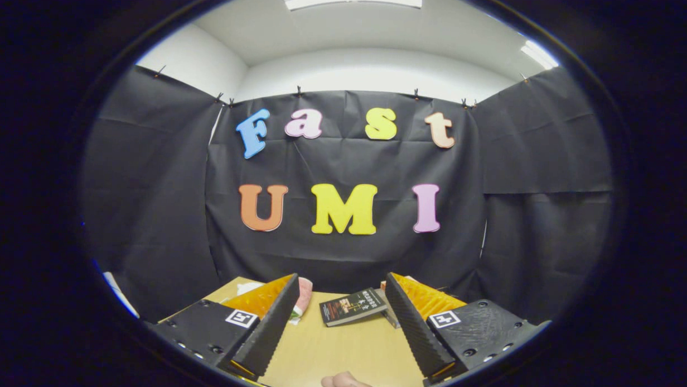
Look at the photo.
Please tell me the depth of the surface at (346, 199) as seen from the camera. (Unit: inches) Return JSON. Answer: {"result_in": 38.2}
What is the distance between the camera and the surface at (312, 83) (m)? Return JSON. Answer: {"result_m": 1.205}
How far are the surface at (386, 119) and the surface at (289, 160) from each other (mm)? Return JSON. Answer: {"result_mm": 662}
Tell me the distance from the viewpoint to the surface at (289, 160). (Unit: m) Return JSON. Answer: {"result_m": 1.022}
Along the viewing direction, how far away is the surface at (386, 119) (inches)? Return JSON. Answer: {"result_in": 40.3}
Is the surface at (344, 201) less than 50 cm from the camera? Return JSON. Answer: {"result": false}
